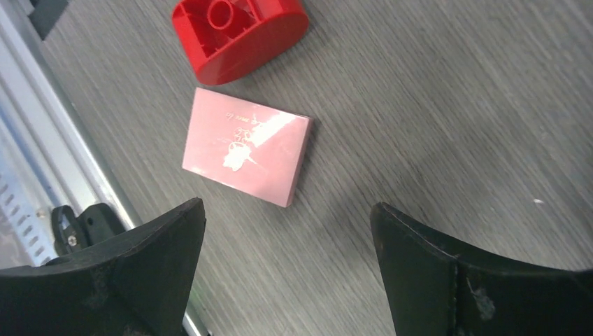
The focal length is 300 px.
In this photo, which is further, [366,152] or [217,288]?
[217,288]

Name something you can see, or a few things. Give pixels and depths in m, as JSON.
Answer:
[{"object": "flat pink compact", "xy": [246, 155], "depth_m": 0.174}, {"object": "red block", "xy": [238, 31], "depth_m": 0.140}, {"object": "table", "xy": [433, 126], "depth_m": 0.149}]

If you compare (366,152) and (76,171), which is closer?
(366,152)

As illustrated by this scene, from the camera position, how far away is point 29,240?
269 mm

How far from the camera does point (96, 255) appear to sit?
0.080 meters

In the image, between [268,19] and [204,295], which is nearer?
[268,19]

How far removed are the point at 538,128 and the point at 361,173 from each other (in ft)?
0.269

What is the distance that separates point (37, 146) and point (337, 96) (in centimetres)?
25.5

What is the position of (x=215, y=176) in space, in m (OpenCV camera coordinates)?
(-0.046, 0.003, 0.182)

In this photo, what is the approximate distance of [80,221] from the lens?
0.230m

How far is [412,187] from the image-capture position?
15.7 centimetres

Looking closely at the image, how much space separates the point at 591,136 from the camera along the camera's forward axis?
0.422 feet

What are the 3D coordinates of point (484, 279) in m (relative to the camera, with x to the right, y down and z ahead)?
(0.040, 0.022, 0.062)

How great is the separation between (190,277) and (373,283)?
0.100m

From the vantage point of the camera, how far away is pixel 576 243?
0.446 feet

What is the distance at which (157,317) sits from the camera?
98mm

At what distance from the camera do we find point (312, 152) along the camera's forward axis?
0.172 m

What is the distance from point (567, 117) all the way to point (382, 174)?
0.082 metres
